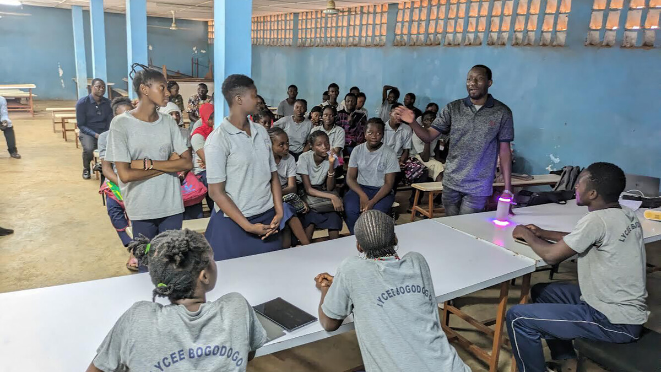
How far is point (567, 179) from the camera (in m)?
5.453
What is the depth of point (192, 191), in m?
3.975
